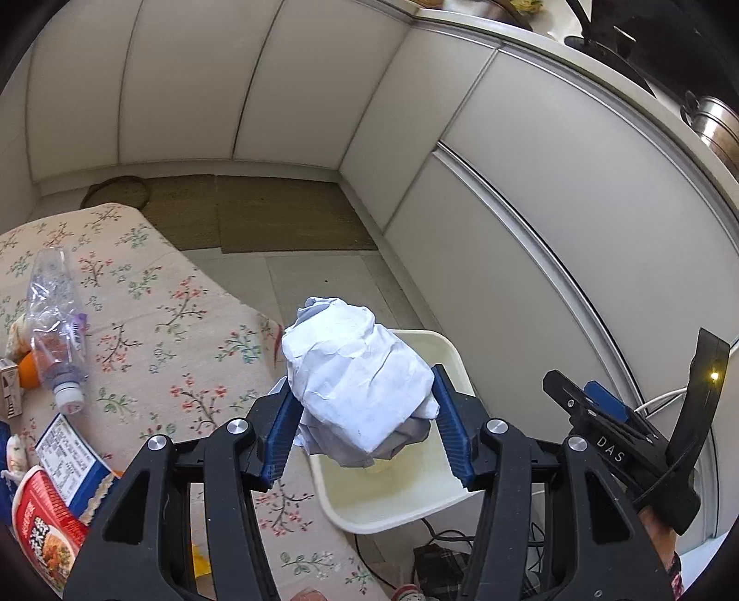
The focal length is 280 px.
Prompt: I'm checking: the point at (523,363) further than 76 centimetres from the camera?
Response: No.

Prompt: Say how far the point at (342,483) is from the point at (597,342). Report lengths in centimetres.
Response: 49.6 centimetres.

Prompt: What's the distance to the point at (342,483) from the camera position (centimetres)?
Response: 41.6 centimetres.

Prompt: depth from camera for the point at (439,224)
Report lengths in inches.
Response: 25.2 inches.

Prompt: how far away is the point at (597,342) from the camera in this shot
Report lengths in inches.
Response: 14.2 inches.

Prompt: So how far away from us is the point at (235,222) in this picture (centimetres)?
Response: 72.8 centimetres.

